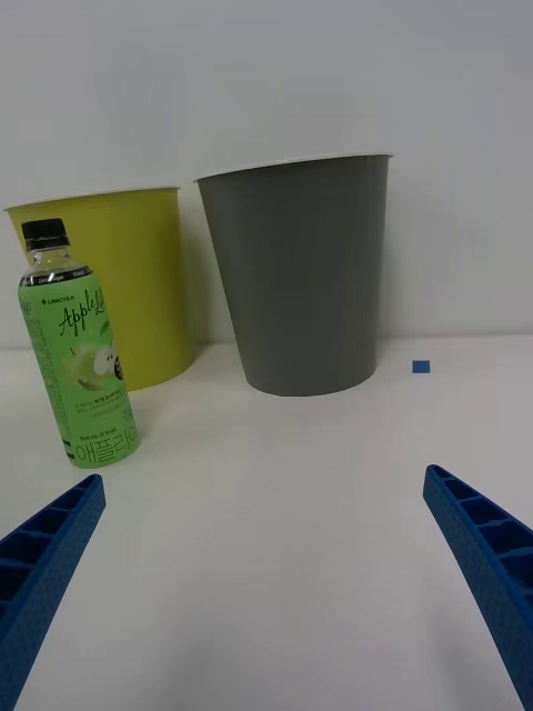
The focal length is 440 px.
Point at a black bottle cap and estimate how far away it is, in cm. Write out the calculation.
Pixel: (38, 233)
Edges: (25, 236), (64, 231)
Size in pixels = √((64 − 25)² + (236 − 231)²) = 39 px
Physical size ≈ 2.8 cm
Depth = focal length × physical size ÷ size in pixels = 440 × 2.8 ÷ 39 = 31.6 cm
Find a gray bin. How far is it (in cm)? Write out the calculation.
Pixel: (300, 270)
Edges: (292, 162), (321, 394)
Size in pixels = √((321 − 292)² + (394 − 162)²) = 234 px
Physical size ≈ 23.0 cm
Depth = focal length × physical size ÷ size in pixels = 440 × 23.0 ÷ 234 = 43.2 cm
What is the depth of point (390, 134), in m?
0.514
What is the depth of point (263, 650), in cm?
20.9
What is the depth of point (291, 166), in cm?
37.0
